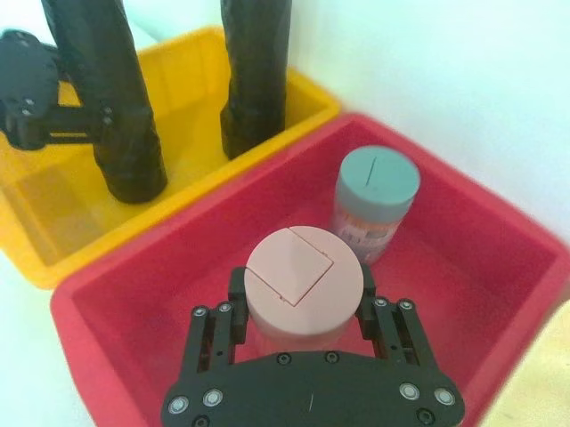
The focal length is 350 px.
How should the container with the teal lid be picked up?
Grip it gently around its sides and lift it straight up so it clears the walls of the bin.

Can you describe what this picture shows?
A black gripper is at a pink-lidded container over a red bin that also holds a teal-lidded container, with a yellow bin holding two black-wrapped upright objects beside it.

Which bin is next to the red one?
A yellow bin is next to the red one.

How far off is the spot at (150, 367) from whoever took this picture (cm)?
22cm.

Give me the depth of the pink-lidded jar at (305, 277). (in cm)
15cm.

Which of these two is further from the camera: the spot at (455, 410), the spot at (395, 21)?
The spot at (395, 21).

